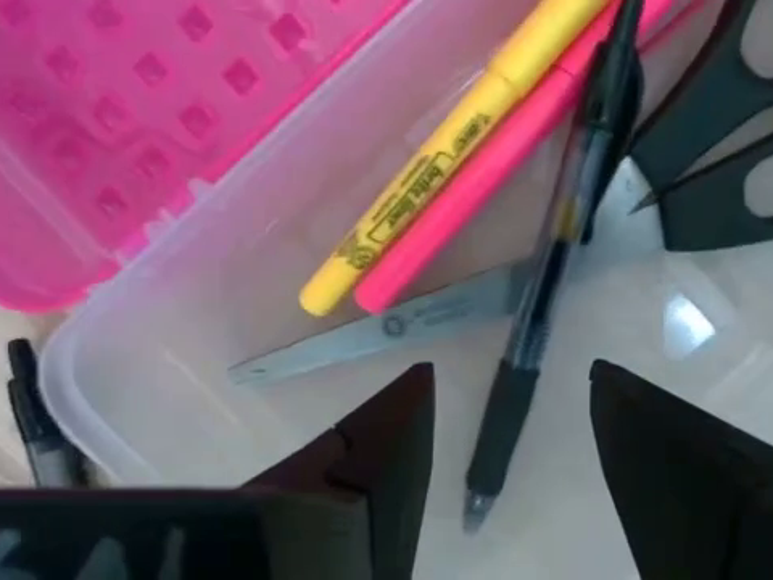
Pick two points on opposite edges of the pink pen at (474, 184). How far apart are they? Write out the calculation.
Actual size ≈ 7.5 cm
Edge pixels: (365, 307), (594, 52)
Size in pixels = √((594 - 365)² + (307 - 52)²) = 343 px
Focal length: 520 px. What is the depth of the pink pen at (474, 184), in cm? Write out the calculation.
Distance = focal length · actual size / size in pixels = 520 · 7.5 / 343 = 11.4 cm
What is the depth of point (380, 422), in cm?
7.5
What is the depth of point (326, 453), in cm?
6.6
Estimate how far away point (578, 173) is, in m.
0.112
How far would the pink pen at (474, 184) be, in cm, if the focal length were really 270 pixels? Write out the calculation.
Distance = focal length · actual size / size in pixels = 270 · 7.5 / 343 = 5.9 cm
